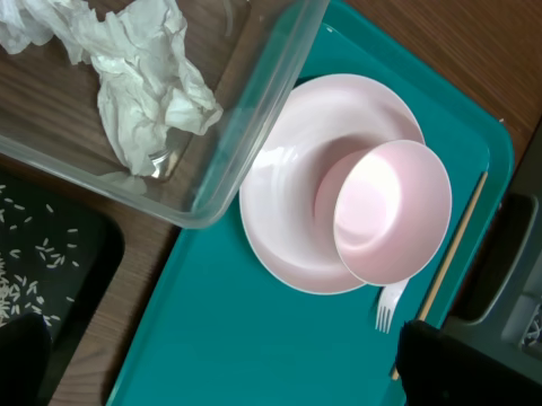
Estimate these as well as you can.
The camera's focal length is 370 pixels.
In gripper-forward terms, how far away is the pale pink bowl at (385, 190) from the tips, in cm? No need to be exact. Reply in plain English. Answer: The forward distance from the fingertips along the gripper's axis to the pale pink bowl at (385, 190) is 24 cm.
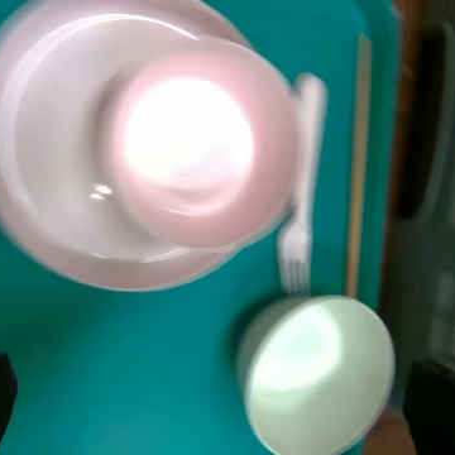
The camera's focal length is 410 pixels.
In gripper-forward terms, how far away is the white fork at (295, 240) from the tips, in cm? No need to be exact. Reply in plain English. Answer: The forward distance from the fingertips along the gripper's axis to the white fork at (295, 240) is 20 cm.
